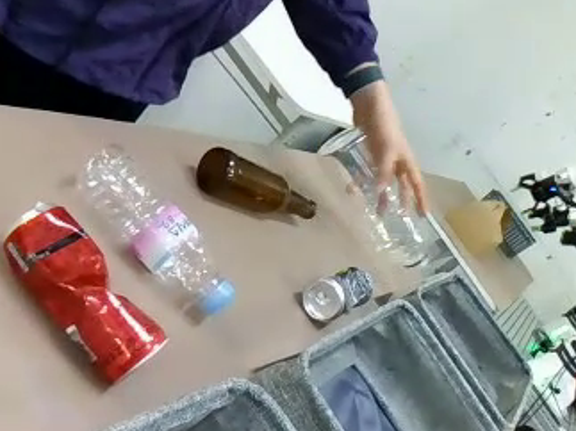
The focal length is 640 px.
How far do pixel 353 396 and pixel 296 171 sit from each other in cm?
43.7

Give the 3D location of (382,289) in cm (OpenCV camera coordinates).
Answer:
(14.2, 11.0, 95.7)

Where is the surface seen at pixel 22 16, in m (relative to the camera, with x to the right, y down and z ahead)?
(-0.274, -0.212, 0.613)

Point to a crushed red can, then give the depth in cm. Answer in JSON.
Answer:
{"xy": [82, 291], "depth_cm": 40.7}

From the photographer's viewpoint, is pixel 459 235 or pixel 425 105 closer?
pixel 459 235

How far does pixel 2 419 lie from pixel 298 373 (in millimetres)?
209

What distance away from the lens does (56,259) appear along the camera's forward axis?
40.9 cm

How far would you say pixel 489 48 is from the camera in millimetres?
3822

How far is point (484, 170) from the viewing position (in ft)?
12.518

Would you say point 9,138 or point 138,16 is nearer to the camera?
point 9,138

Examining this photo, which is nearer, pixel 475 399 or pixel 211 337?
pixel 211 337

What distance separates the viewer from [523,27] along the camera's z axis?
12.203 ft

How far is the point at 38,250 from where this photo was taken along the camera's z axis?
0.407m

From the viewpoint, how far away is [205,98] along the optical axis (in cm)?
254.0

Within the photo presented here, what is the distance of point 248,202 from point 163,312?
9.54 inches

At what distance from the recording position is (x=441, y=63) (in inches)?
156.30

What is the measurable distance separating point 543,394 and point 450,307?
1.179 meters

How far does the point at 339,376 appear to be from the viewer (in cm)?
65.8

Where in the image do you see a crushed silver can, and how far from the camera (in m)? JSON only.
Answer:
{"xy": [337, 291], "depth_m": 0.718}
